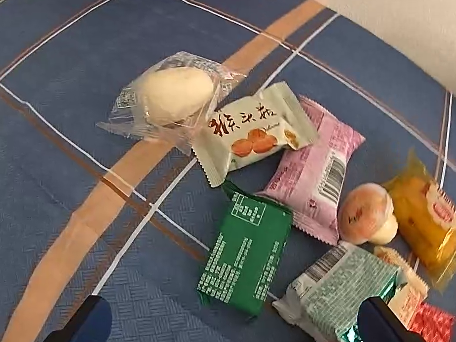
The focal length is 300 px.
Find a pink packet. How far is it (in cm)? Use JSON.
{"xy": [306, 180], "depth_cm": 19.7}
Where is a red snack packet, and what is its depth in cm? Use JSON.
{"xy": [432, 323], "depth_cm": 20.2}
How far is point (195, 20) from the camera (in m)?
0.285
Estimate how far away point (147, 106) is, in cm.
18.6
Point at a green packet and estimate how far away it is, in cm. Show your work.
Location: (246, 254)
Endpoints: (232, 305), (259, 196)
Size in the image = √((259 − 232)² + (305 − 196)²) = 112 px
Physical size ≈ 7.0 cm
Depth = focal length × physical size / size in the image = 300 × 7.0 / 112 = 18.8 cm
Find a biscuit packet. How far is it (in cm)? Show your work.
Location: (265, 123)
Endpoints: (196, 156), (302, 109)
Size in the image = √((302 − 196)² + (156 − 109)²) = 116 px
Physical size ≈ 8.8 cm
Depth = focal length × physical size / size in the image = 300 × 8.8 / 116 = 22.8 cm
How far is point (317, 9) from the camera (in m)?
0.339
